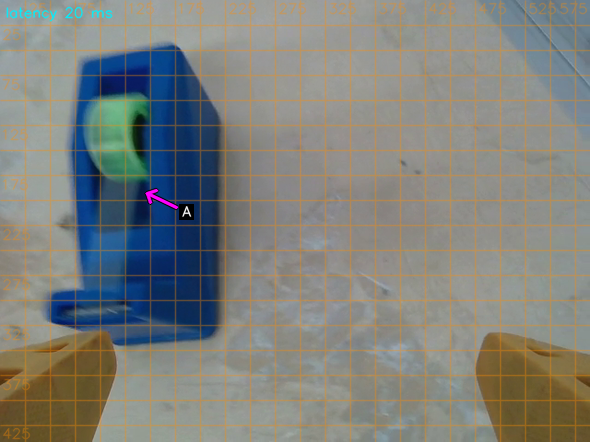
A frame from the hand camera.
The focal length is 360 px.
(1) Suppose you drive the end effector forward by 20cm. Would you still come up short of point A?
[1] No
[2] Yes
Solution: 1
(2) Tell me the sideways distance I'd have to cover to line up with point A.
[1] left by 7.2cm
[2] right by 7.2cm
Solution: 1
